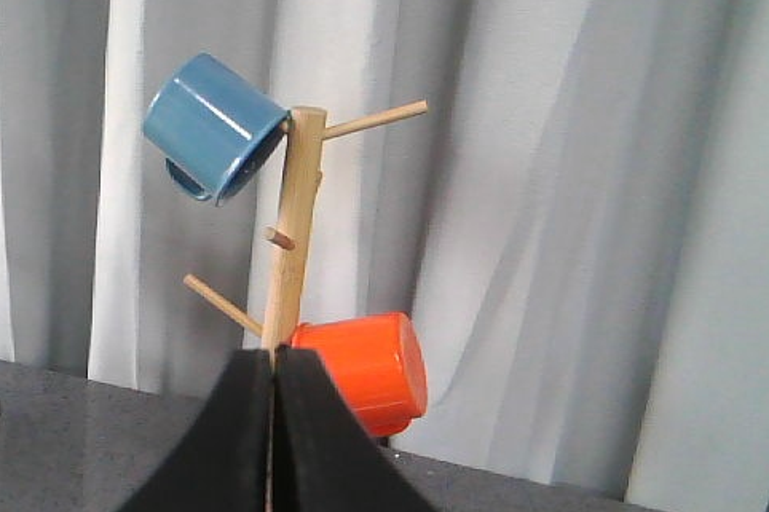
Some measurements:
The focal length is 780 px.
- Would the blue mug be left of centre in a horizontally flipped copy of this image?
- no
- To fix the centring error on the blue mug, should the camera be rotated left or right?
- left
